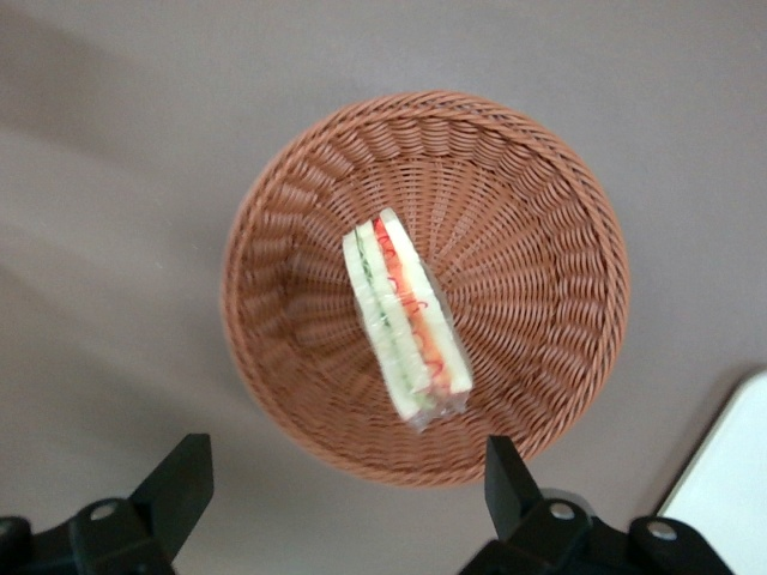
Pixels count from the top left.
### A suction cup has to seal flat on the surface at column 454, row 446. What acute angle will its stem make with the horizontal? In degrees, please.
35°

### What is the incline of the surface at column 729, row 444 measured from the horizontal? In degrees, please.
3°

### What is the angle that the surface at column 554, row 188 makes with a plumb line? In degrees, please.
26°

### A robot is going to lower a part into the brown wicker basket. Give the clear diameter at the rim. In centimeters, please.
27.3 centimeters

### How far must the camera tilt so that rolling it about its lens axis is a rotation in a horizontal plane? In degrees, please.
11°

